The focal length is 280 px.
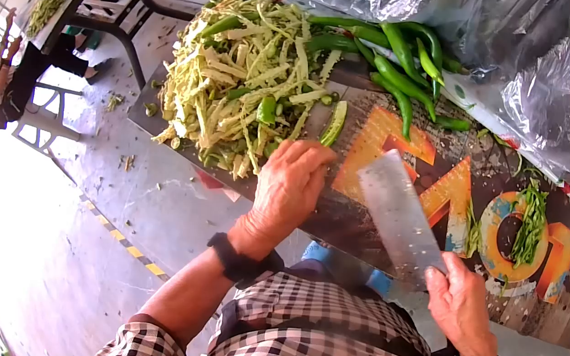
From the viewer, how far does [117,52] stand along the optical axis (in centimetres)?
149.4

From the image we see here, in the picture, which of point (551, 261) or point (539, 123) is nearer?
point (539, 123)

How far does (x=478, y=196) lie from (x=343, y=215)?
203 millimetres

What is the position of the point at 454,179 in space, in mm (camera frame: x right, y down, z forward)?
(235, 2, 342)

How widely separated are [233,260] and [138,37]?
5.919 ft

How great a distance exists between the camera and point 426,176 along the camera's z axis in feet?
1.149

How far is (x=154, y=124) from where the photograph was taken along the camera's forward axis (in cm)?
44.1

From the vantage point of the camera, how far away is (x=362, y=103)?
0.382 metres

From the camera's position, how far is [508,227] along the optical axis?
31.6 centimetres

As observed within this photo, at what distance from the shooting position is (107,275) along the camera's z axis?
1.256 metres

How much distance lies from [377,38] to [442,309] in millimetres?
365

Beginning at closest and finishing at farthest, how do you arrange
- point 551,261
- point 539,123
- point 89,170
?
point 539,123
point 551,261
point 89,170

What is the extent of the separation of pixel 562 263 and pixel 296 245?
97.7cm

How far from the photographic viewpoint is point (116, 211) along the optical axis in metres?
1.281

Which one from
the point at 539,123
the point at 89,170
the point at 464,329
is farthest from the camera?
the point at 89,170

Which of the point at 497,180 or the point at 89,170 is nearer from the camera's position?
the point at 497,180

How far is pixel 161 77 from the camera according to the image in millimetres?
447

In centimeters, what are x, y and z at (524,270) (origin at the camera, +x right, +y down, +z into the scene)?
(36.3, 14.8, 29.7)

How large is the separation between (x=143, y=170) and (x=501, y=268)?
143.5 cm

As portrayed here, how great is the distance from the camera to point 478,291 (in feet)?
0.734

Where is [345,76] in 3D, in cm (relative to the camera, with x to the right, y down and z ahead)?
(8.6, -15.2, 39.2)

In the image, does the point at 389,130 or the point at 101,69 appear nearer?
the point at 389,130

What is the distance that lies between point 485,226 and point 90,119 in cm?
198.3
